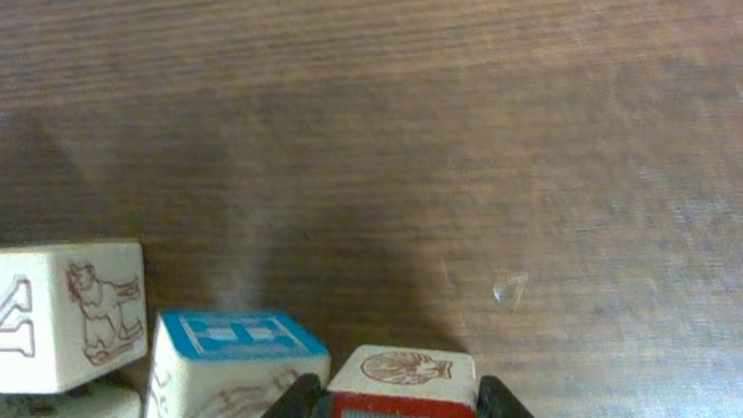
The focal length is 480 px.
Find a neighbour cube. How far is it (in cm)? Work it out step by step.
Location: (38, 305)
Edge pixels: (36, 247), (46, 391)
Apparent size = √((46 - 36)² + (391 - 247)²) = 144 px
True size ≈ 3.1 cm
Distance from the camera = focal length · true size / apparent size = 480 · 3.1 / 144 = 10.3 cm
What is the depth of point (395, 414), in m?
0.08
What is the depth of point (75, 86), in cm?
13.3
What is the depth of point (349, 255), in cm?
12.4
